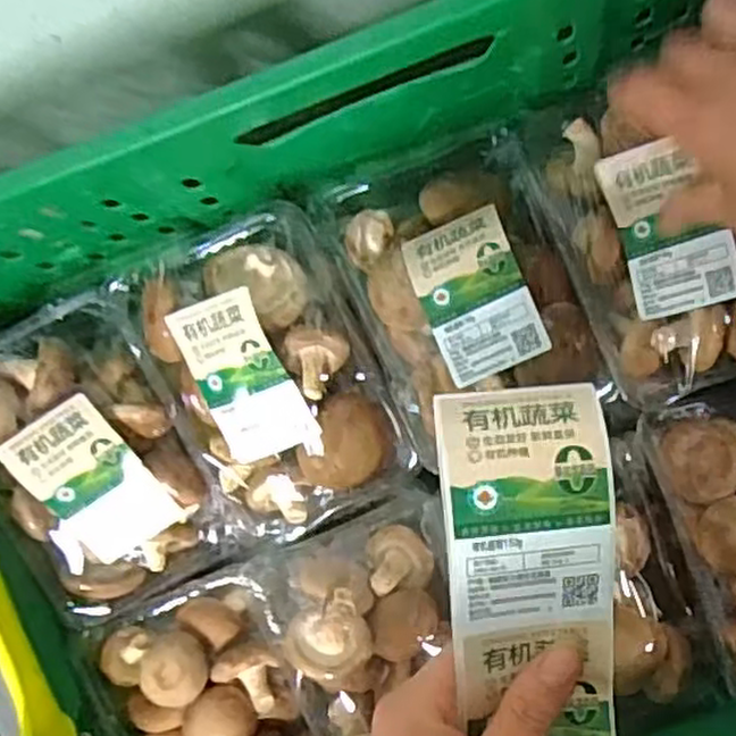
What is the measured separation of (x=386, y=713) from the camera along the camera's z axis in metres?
0.28

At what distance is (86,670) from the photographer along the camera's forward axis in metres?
0.51

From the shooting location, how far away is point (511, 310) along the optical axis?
17.36 inches

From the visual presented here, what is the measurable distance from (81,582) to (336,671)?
16.7 cm

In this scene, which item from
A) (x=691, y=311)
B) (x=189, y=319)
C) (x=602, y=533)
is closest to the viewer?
(x=602, y=533)

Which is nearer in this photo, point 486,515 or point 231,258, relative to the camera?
point 486,515

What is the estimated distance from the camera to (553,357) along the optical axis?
457 mm

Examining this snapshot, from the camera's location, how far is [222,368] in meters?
0.47

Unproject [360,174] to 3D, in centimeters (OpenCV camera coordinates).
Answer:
(0.1, -11.1, 53.3)

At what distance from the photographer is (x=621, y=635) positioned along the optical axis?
0.43 meters

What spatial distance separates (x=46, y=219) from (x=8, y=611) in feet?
0.70

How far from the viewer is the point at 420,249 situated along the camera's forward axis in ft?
1.50

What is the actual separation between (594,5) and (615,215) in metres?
0.09

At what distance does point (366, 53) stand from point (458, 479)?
212mm

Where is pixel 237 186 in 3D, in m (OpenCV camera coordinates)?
(-0.063, -0.090, 0.479)

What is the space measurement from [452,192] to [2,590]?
0.34m

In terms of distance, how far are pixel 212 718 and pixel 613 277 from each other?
347 millimetres

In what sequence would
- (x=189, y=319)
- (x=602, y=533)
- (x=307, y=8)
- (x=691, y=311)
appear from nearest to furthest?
(x=602, y=533), (x=691, y=311), (x=189, y=319), (x=307, y=8)

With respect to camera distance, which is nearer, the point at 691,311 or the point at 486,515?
the point at 486,515

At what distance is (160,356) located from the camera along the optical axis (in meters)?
0.49

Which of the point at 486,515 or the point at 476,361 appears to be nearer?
the point at 486,515

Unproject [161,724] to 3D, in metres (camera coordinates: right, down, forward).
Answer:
(-0.123, 0.219, 0.493)

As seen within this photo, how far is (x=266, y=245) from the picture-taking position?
48.3 centimetres
